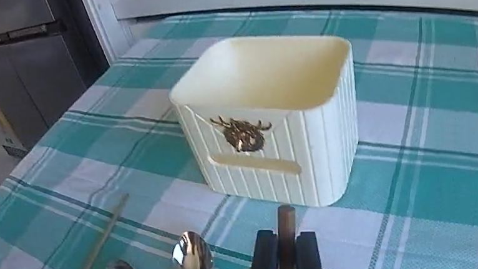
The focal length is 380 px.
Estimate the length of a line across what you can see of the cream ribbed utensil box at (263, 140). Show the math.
Real size ≈ 17.5 cm
Opposite edges: (262, 37), (265, 199)
Apparent size = sqrt((265 - 262)^2 + (199 - 37)^2) = 162 px
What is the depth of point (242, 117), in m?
0.32
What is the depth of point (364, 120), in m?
0.47
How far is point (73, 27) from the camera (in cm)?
91.3
